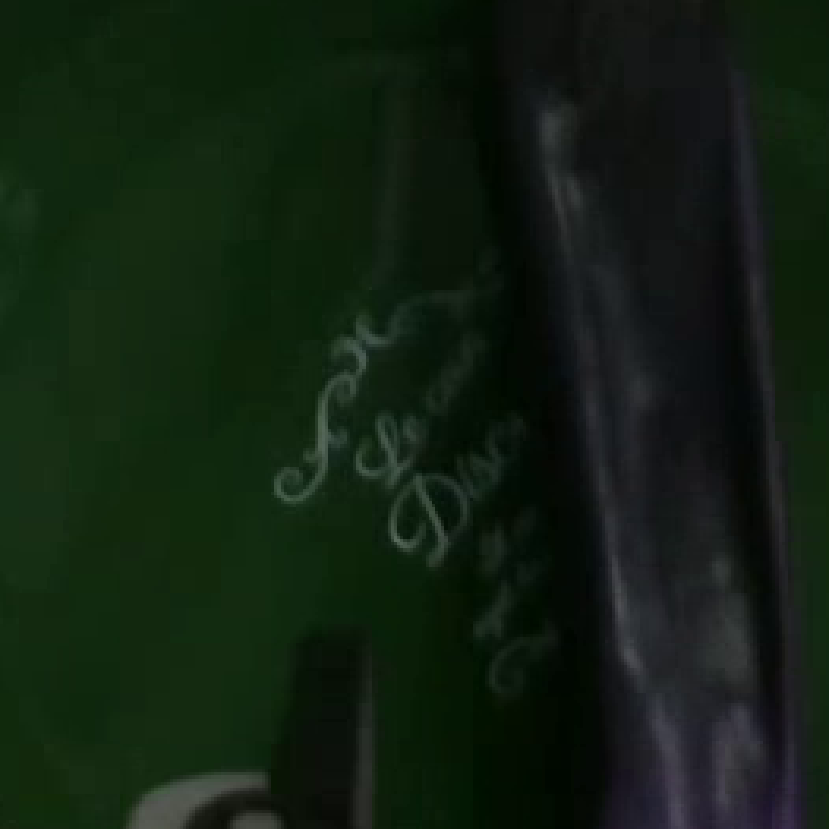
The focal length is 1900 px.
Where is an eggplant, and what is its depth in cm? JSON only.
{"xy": [647, 401], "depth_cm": 27.1}
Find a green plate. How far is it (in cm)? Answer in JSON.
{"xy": [36, 376], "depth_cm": 30.2}
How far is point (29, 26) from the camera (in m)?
0.30
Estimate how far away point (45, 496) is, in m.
0.30
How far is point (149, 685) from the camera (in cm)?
29.0
